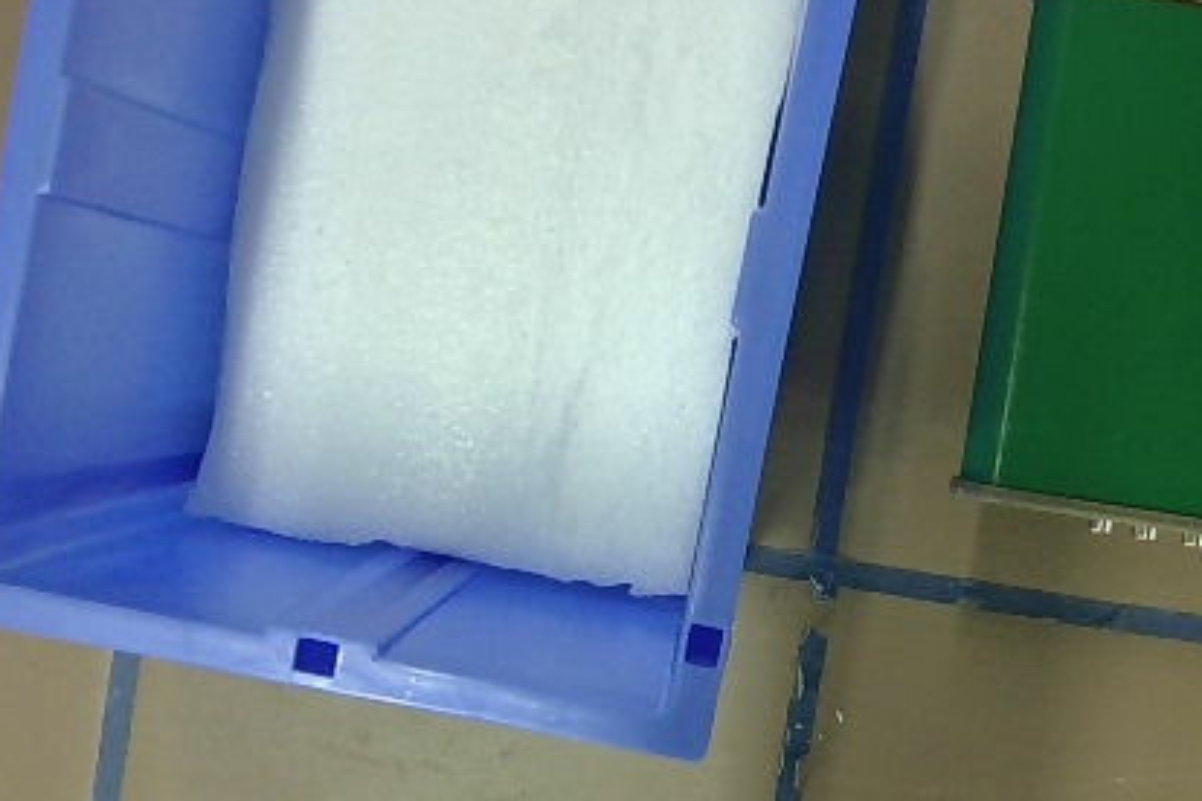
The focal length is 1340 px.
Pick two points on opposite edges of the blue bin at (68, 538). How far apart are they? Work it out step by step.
Real span ~ 20.0 cm
Edges: (14, 90), (805, 236)
Span in pixels = sqrt((805 - 14)**2 + (236 - 90)**2) = 804 px
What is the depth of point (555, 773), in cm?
47.6
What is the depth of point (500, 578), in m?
0.442
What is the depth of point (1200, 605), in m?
0.471
